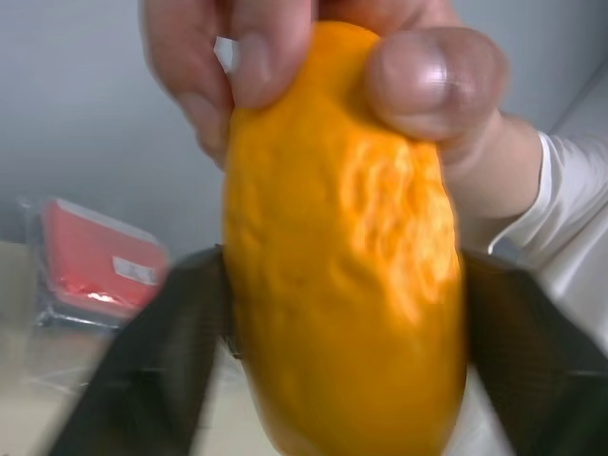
How far is the fruit at (x=347, y=257) from me, looking through this camera, in mm?
Answer: 69
Range to the spot at pixel (x=381, y=199), in mm?
Answer: 71
distance from camera to the spot at pixel (x=477, y=321), in mm?
Answer: 79
Which is closest to the camera between the spot at pixel (x=199, y=274) and the spot at pixel (x=68, y=442)?
Answer: spot at pixel (x=68, y=442)
Estimate depth: the spot at pixel (x=364, y=219). Use mm.
Answer: 70
